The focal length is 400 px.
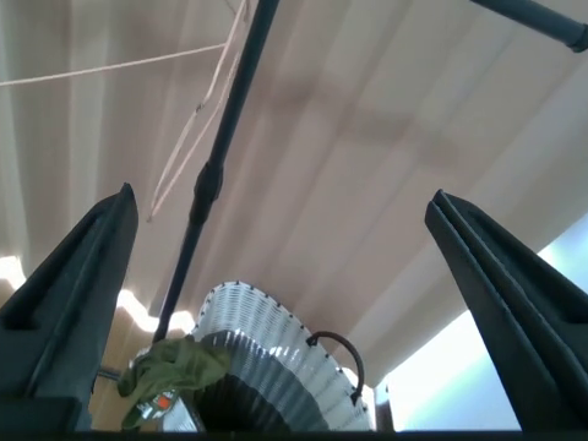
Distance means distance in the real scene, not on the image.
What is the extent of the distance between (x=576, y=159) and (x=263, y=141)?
2.031 feet

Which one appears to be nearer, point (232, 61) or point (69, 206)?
point (232, 61)

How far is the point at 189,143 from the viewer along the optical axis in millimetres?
805

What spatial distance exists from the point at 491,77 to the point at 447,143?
0.14 metres

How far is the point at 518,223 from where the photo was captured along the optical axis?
0.92 m

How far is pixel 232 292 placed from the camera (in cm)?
84.3

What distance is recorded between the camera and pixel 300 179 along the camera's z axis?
2.819ft

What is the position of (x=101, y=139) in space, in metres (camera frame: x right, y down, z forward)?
(-0.400, -0.169, 0.791)

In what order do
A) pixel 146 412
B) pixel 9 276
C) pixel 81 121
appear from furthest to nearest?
1. pixel 9 276
2. pixel 81 121
3. pixel 146 412

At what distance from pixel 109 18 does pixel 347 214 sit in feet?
2.00

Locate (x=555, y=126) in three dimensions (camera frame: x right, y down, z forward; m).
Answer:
(0.491, -0.177, 0.798)

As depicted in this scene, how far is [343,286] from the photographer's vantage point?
108.0cm

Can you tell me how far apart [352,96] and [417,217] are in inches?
12.98

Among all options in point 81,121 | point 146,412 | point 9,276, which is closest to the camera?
point 146,412

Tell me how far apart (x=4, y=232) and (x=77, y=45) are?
0.57 meters

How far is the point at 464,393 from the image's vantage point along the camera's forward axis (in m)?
0.99

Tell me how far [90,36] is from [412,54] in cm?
55.6

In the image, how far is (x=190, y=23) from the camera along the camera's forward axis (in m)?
0.65

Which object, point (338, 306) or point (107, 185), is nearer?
point (107, 185)

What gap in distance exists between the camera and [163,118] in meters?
0.76

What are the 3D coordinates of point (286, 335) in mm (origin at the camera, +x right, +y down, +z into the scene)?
(-19, 239, 832)

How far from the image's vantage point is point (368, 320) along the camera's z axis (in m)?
1.18
